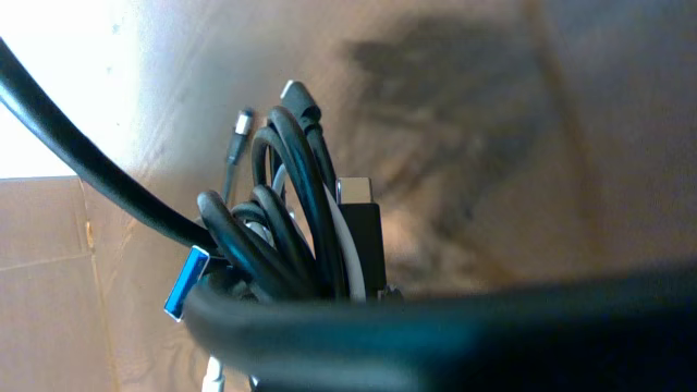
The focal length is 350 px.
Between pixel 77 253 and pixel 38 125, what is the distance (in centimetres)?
100.5

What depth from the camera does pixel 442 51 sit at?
0.119 m

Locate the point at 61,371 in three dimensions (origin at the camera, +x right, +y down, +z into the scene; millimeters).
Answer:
(-605, 378, 746)

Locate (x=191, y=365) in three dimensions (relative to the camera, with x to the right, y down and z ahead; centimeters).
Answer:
(-15.9, 17.7, 36.3)

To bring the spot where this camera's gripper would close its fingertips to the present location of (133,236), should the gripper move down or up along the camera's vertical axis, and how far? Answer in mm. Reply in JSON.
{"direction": "down", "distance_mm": 27}

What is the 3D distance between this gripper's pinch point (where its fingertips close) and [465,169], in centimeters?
6.3

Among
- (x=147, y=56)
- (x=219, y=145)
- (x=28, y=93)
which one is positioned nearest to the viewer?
(x=28, y=93)

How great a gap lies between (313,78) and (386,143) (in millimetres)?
57

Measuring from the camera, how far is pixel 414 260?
0.137 metres

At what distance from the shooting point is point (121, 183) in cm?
8.2

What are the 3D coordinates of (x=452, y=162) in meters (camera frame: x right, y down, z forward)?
(0.037, -0.011, 0.120)

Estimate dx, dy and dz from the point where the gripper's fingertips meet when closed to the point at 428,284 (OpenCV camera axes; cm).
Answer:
(3.1, -0.1, 3.8)

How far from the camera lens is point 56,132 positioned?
0.071 metres

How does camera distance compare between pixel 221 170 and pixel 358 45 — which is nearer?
pixel 358 45

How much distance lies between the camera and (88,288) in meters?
0.839

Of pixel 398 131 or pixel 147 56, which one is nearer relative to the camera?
pixel 398 131

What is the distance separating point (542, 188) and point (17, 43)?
783 mm

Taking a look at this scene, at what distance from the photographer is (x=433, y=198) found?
5.00 inches

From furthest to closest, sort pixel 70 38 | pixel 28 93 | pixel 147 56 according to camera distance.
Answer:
1. pixel 70 38
2. pixel 147 56
3. pixel 28 93

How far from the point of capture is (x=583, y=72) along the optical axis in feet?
0.295

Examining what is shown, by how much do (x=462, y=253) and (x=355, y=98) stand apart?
77 mm

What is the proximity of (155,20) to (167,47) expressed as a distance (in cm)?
4.4

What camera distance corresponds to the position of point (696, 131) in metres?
0.076

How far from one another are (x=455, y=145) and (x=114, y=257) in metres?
0.724

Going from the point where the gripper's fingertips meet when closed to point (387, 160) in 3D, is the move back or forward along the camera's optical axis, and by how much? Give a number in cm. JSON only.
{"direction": "forward", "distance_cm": 4.7}

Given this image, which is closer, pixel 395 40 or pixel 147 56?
pixel 395 40

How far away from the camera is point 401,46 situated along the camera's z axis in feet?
0.430
